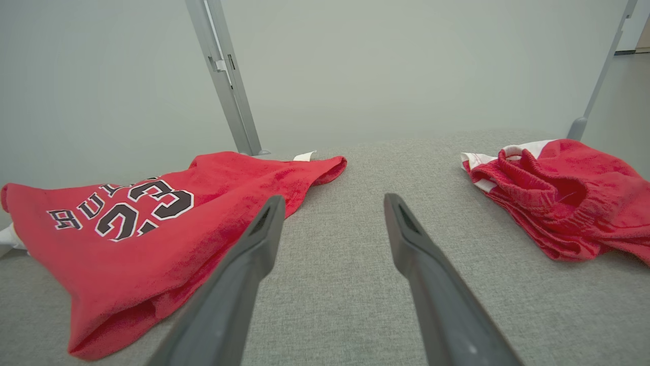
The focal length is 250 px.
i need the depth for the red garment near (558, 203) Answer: Around 0.196 meters.
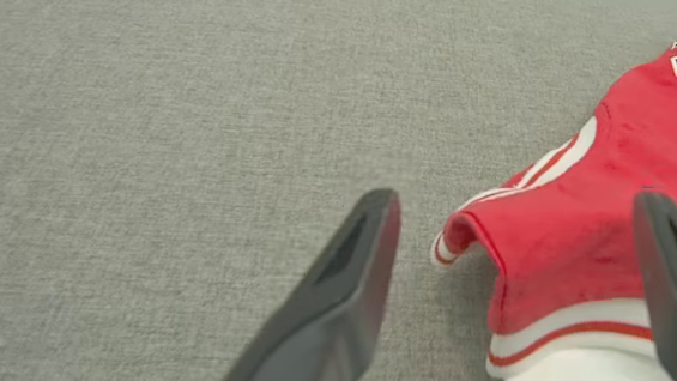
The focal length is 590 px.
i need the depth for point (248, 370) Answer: Around 0.075 meters.
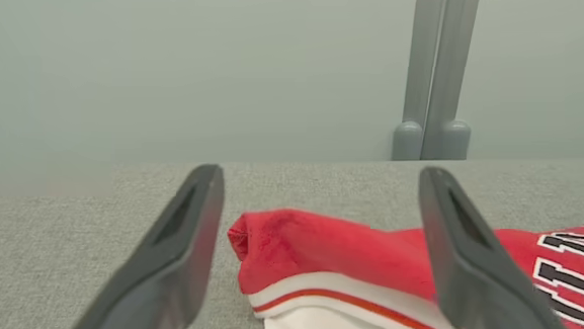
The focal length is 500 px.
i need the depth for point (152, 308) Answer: Around 0.073 meters.
